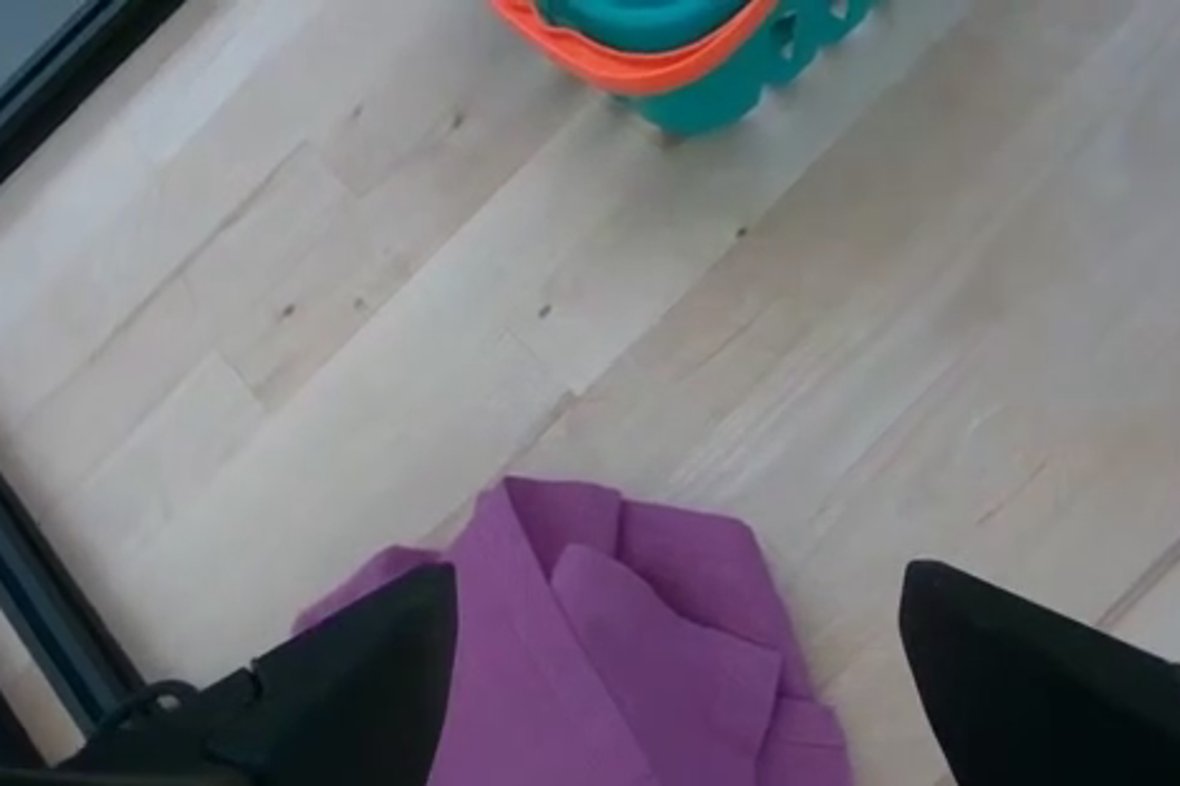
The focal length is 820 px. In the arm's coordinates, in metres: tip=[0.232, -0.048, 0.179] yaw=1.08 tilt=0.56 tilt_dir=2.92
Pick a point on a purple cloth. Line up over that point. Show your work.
Purple cloth: pixel (605, 696)
Where the gripper would land: (728, 615)
Offset right in the picture ≈ -0.033 m
Offset up in the picture ≈ -0.023 m
Picture right, in the arm's axes = (cos(yaw), sin(yaw)) = (cos(1.08), sin(1.08)) = (0.471, 0.882)
Picture up, in the arm's axes = (-sin(yaw), cos(yaw)) = (-0.882, 0.471)
Move = offset right × picture right + offset up × picture up = -0.033 × (0.471, 0.882) + (-0.023) × (-0.882, 0.471) = (0.005, -0.040) m
Goal = tip + move = (0.232, -0.048) + (0.005, -0.040) = (0.237, -0.088) m
Length of the move = √(0.005² + (-0.040)²) = 0.040 m
Lined up already (within 0.02 m)? 0.040 ≥ 0.02, so no
